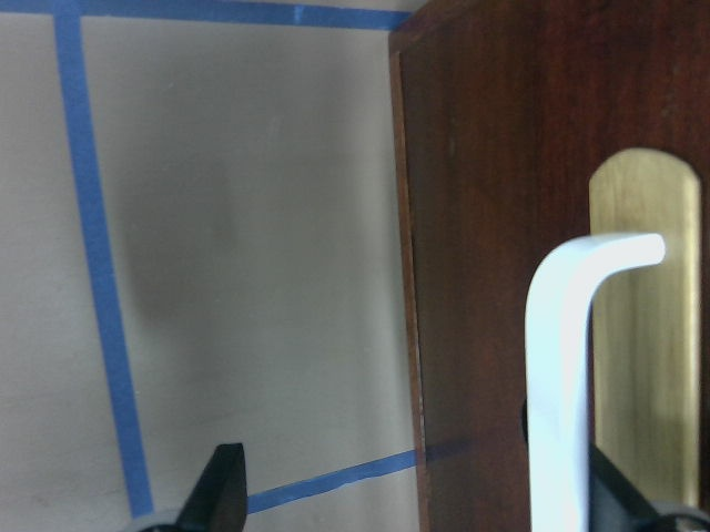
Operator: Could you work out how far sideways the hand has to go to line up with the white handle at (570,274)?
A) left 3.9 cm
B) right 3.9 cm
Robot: B) right 3.9 cm
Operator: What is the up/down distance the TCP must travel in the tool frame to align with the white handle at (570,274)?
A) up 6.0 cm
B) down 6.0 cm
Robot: A) up 6.0 cm
